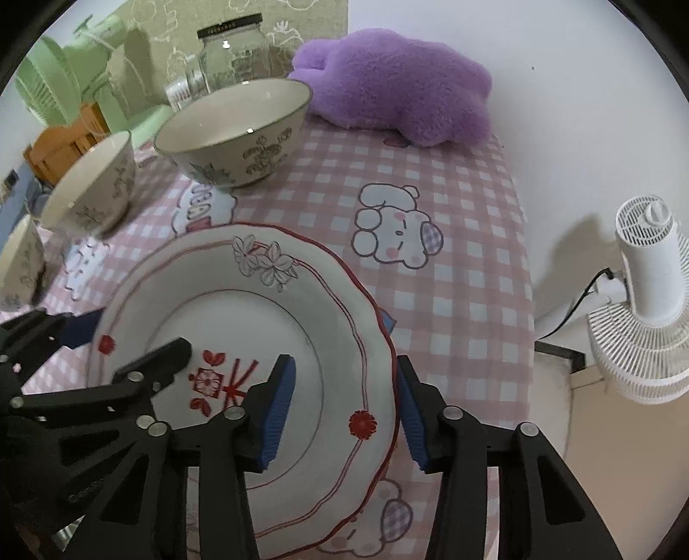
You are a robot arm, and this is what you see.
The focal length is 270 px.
Which is the far one, the surface at 327,118 or the surface at 234,330? Reply in plain English.
The surface at 327,118 is the farther one.

Tell me the distance from the camera to the surface at 500,325. [millimetres] A rough figure will do. Reply in plain English.
It's roughly 147 millimetres from the lens.

Is the surface at 290,250 set back farther from the camera than the surface at 312,475?
Yes

How much distance separates the camera from the surface at 212,322 (millimetres)? A rough figure will do. Reply in plain English.
I'd estimate 136 millimetres.

How far away does the surface at 210,345 sit from the point where this was shot (millimetres)? A rough figure will do. Reply in plain English.
Looks like 132 millimetres.

